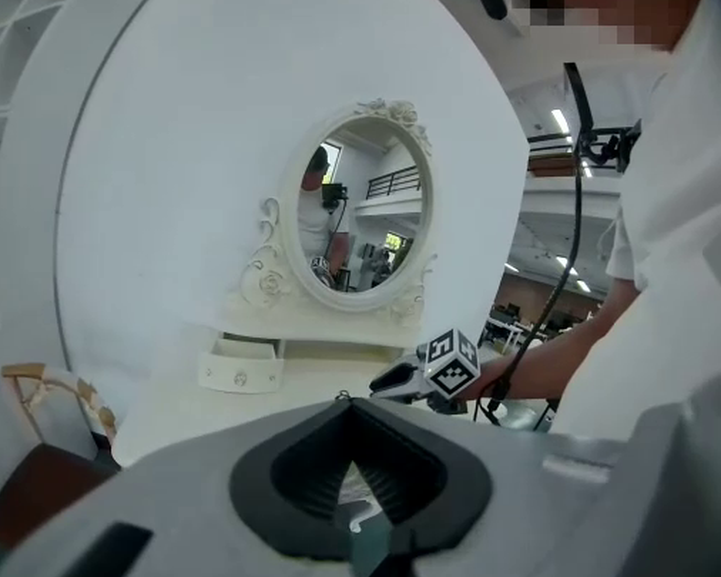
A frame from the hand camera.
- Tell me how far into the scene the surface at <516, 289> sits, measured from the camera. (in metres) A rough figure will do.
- 5.17 metres
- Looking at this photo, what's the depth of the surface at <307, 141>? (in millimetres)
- 565 millimetres
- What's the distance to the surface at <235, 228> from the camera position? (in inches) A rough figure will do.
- 22 inches
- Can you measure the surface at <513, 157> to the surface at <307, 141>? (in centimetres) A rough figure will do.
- 125 centimetres
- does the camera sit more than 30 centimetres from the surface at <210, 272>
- yes
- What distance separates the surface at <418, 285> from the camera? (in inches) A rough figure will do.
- 35 inches
